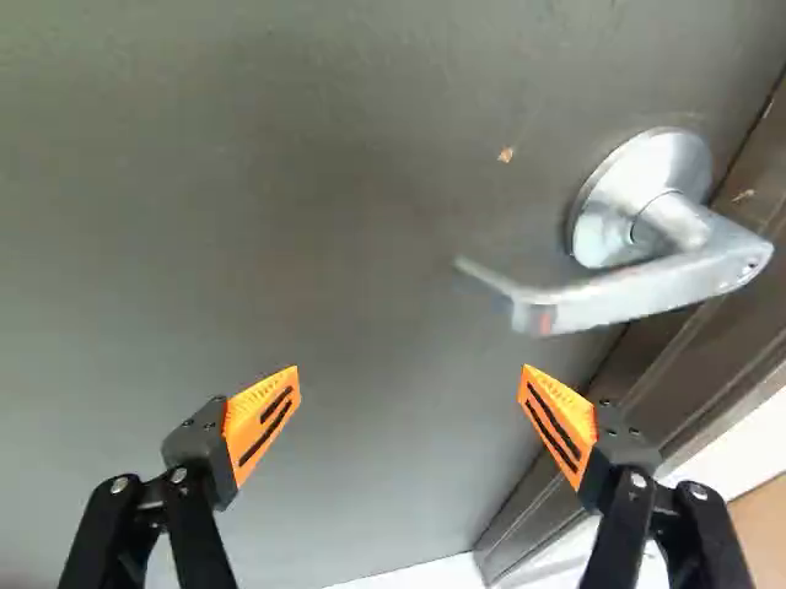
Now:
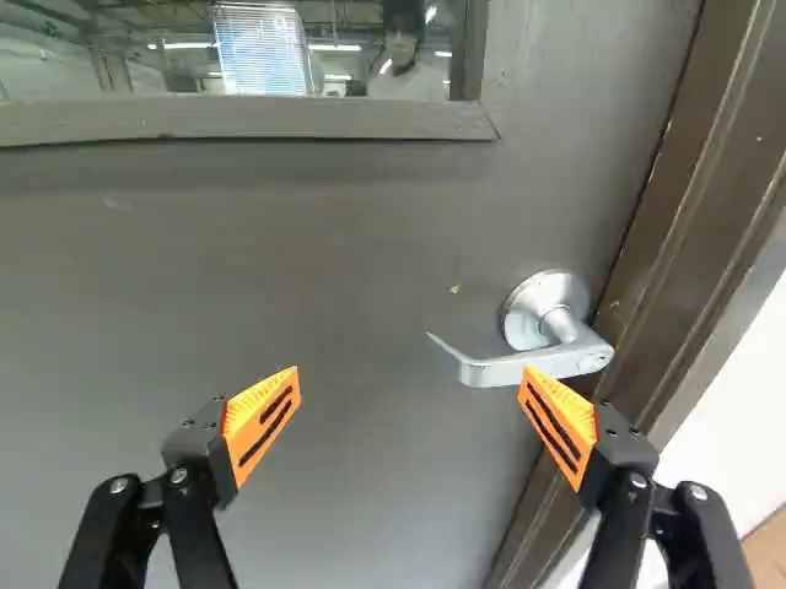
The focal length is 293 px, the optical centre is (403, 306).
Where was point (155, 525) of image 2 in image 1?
on the gripper
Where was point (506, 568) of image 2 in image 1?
[517, 515]
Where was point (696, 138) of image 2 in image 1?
out of view
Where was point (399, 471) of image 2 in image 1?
[407, 425]
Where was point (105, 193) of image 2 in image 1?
out of view
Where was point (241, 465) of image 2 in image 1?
on the gripper
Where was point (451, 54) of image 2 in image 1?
out of view
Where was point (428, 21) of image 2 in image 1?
out of view
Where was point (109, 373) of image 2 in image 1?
out of view
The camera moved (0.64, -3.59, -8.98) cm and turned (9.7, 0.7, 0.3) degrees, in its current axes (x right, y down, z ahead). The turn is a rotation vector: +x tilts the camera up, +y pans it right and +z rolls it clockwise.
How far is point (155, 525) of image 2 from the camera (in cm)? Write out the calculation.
Match in image 1: it moves with the camera, so can't triangulate
Estimated depth ≈ 10.1 cm
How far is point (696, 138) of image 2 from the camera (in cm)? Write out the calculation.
Match in image 1: out of view, so can't triangulate
Estimated depth ≈ 19.6 cm
